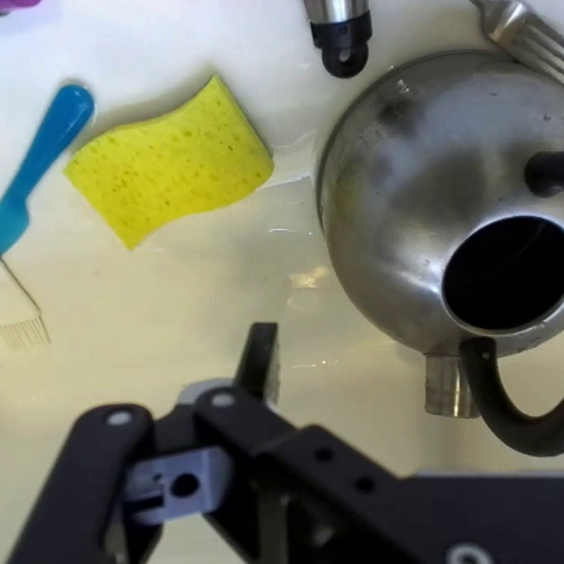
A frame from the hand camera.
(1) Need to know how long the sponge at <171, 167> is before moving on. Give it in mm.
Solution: 120 mm.
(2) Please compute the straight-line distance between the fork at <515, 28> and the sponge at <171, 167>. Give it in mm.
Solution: 231 mm.
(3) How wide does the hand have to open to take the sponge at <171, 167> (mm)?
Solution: 67 mm.
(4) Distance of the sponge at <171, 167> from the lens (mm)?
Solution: 378 mm.
